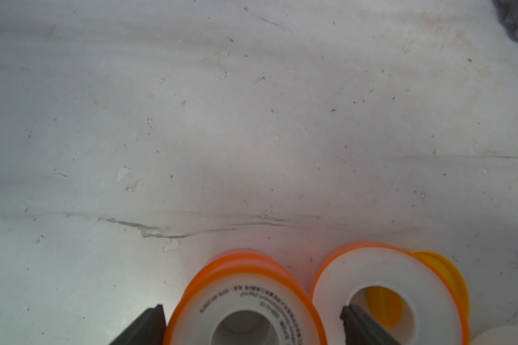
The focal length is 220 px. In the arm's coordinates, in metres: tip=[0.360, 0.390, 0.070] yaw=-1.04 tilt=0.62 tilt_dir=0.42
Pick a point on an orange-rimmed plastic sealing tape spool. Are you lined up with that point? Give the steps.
Orange-rimmed plastic sealing tape spool: at (247, 293)
Where the gripper would land if lowered straight down: (251, 316)
Offset right in the picture ≈ -0.002 m
Offset up in the picture ≈ 0.010 m
Picture right, in the arm's axes = (cos(yaw), sin(yaw)) = (cos(-1.04), sin(-1.04)) = (0.506, -0.862)
Picture up, in the arm's axes = (-sin(yaw), cos(yaw)) = (0.862, 0.506)
Move = offset right × picture right + offset up × picture up = -0.002 × (0.506, -0.862) + 0.010 × (0.862, 0.506) = (0.008, 0.007) m
Target = tip + move = (0.360, 0.390) + (0.008, 0.007) = (0.368, 0.397) m
Distance to move = √(0.008² + 0.007²) = 0.011 m
Lined up (within 0.02 m)? 0.011 < 0.02, so yes
